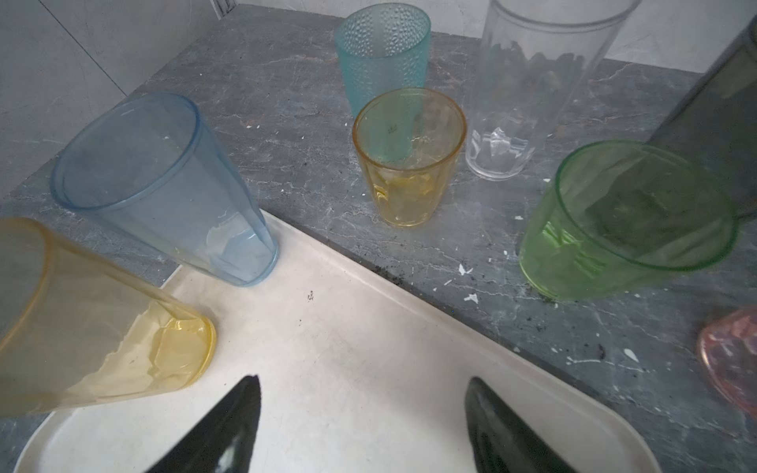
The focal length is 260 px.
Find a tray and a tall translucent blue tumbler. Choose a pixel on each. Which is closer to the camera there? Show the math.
Tray: at (364, 362), depth ≈ 21.0 cm
Tall translucent blue tumbler: at (161, 181), depth ≈ 13.0 cm
Depths: 13.0 < 21.0
Answer: tall translucent blue tumbler
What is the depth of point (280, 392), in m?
0.208
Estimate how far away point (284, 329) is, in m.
0.231
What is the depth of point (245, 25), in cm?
50.4
